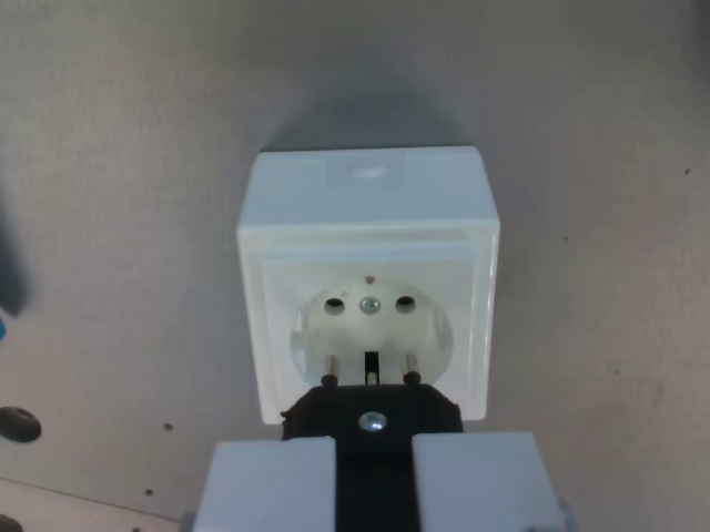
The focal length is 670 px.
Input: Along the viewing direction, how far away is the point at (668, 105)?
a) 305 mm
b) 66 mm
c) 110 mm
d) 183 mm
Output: d)
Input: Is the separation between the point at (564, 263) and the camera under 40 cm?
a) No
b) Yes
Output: b)
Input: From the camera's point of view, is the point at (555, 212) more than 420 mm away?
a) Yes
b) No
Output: b)
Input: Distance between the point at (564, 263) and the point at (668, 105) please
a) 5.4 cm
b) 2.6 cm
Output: a)
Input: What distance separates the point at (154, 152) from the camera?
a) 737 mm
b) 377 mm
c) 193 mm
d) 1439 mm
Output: c)
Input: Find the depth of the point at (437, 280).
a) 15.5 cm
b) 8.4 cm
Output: a)
